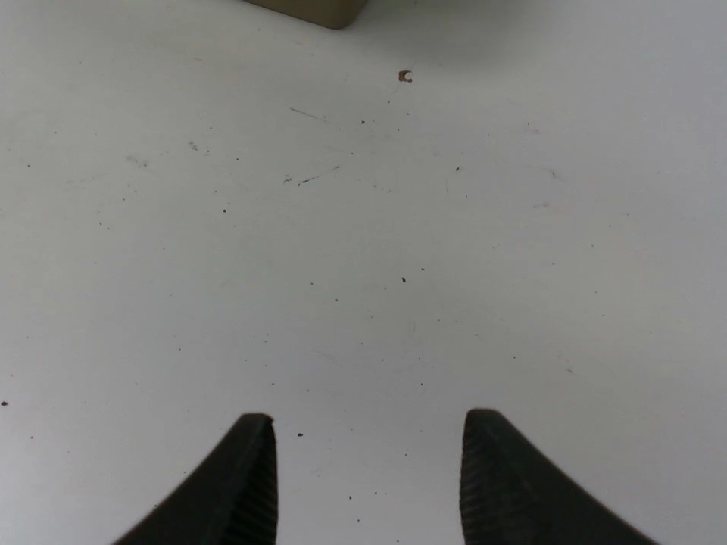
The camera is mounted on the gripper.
<question>How much distance separates the camera from the point at (141, 362), in cm? Just the number.</question>
<answer>29.5</answer>
<question>Out of the point at (495, 176) and the point at (196, 434), which one is the farther away?</question>
<answer>point at (495, 176)</answer>
<question>Distance of the point at (526, 494) from the lens, in cm? Just the number.</question>
<answer>8.6</answer>
<question>What depth would a depth sensor at the camera report for the point at (260, 477), in cm? Just the number.</question>
<answer>10.0</answer>
